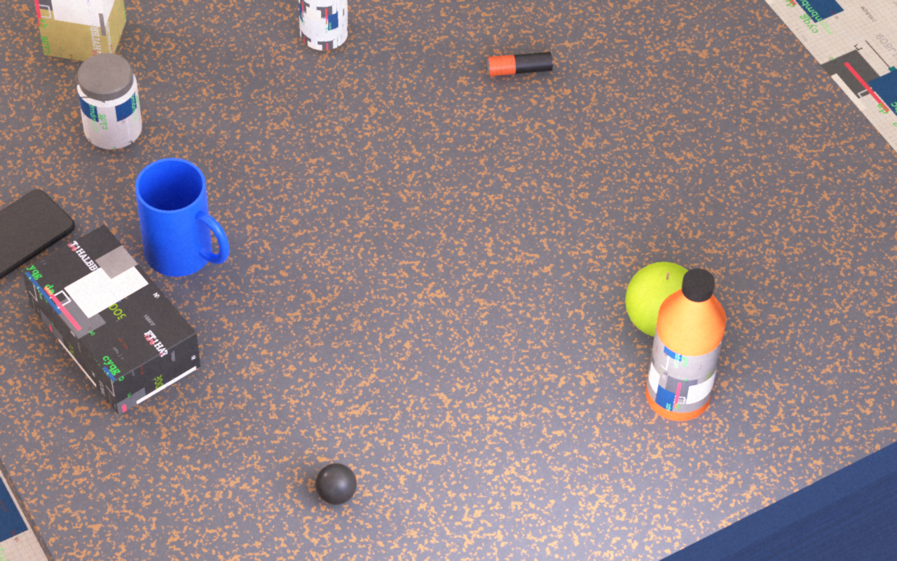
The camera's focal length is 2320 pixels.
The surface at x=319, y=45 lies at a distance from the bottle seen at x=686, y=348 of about 2.0 ft.
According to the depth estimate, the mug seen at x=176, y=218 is 7.6 ft from the camera.
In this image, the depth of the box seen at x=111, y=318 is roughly 7.5 ft.
